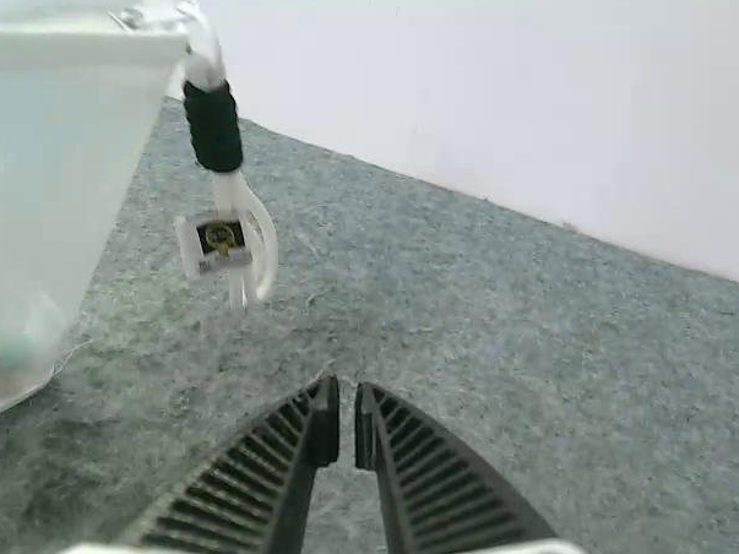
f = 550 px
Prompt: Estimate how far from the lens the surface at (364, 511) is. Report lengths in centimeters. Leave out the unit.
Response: 25.7

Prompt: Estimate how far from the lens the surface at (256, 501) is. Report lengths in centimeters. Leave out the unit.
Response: 9.0

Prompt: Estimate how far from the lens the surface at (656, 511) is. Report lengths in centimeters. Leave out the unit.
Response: 27.0

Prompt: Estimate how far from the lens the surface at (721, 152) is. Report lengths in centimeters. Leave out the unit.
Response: 36.3

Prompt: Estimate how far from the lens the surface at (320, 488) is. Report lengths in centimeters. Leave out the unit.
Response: 26.3

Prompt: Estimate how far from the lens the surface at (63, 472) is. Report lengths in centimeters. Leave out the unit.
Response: 25.7

